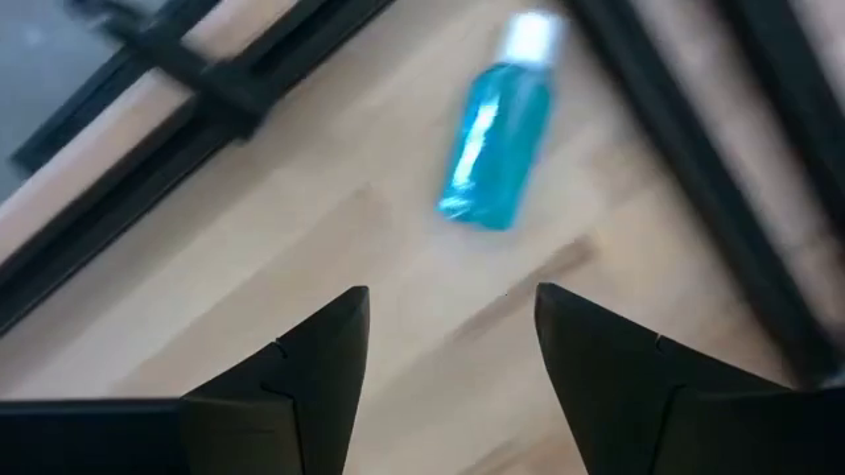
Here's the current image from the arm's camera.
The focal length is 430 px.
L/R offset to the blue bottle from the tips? 28 millimetres right, approximately.
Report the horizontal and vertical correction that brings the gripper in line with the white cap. Shift it 37 millimetres right and 69 millimetres up.
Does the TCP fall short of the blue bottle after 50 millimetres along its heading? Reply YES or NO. YES.
